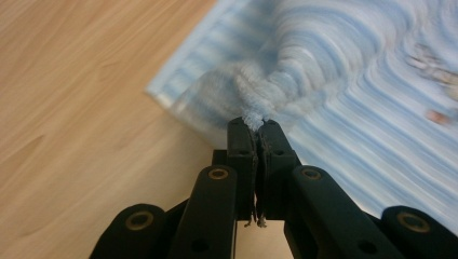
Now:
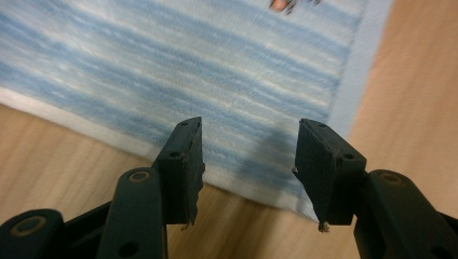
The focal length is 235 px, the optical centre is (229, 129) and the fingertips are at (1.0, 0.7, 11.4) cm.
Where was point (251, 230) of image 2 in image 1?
out of view
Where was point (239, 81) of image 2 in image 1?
[396, 159]
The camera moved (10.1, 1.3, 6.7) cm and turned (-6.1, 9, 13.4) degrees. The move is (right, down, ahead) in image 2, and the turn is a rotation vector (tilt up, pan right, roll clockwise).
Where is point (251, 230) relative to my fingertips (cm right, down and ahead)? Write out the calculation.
Same point in image 1: out of view, so can't triangulate
Depth by eye ≈ 13.2 cm
Right of the camera = (x - centre x) × depth / focal length = (251 - 229) × 13.2 / 235 = 1.2 cm
Down from the camera = (y - centre y) × depth / focal length = (230 - 129) × 13.2 / 235 = 5.7 cm
From the fingertips = (right, down, depth) - fingertips = (1.2, 5.7, 13.2) - (1.0, 0.7, 11.4) = (0.2, 5.0, 1.8) cm
Between the fingers? no
